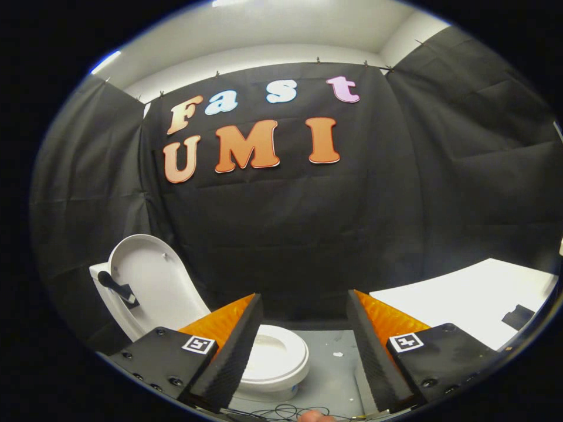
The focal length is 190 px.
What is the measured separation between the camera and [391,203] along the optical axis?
99.7 cm

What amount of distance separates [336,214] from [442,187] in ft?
2.296

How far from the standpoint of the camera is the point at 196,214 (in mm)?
1267

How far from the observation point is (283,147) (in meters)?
1.113

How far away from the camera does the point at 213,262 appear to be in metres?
1.294

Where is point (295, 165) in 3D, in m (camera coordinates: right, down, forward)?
(0.082, -0.314, 1.109)

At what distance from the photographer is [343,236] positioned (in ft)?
3.575

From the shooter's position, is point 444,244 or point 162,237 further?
point 162,237

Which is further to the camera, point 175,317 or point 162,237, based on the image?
point 162,237

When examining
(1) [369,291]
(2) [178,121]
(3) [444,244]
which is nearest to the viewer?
(3) [444,244]

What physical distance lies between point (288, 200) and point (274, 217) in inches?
5.60

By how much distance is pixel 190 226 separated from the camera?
4.240 feet

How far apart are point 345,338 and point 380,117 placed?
180.7 centimetres

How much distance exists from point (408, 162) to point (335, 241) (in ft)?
2.449

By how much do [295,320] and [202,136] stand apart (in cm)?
173.8

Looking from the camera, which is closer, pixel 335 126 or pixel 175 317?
pixel 175 317

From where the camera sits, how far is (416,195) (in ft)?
3.089

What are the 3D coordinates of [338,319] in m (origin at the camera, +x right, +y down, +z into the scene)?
(0.401, 0.948, 1.153)

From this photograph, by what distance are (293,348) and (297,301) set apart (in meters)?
0.766

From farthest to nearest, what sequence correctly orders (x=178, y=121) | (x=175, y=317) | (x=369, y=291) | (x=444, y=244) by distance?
(x=178, y=121) > (x=369, y=291) > (x=444, y=244) > (x=175, y=317)

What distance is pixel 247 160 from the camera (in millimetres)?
1152

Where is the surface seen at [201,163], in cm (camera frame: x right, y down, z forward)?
(-57.4, -37.8, 121.1)

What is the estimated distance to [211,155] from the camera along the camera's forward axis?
1193 mm
